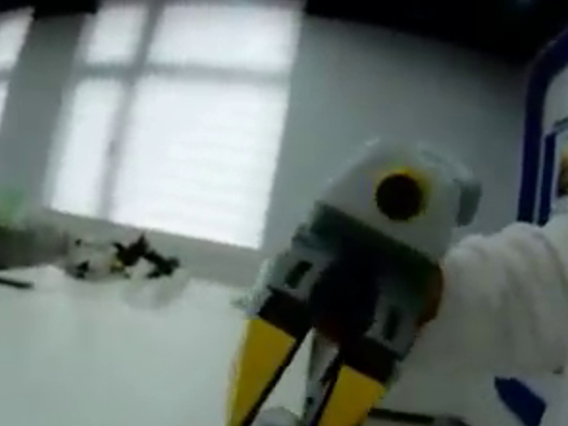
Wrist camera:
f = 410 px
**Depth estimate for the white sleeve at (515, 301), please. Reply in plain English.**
0.3 meters from the camera.

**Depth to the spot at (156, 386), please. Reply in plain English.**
I'd say 0.7 meters.

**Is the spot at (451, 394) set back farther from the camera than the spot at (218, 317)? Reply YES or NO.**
YES.

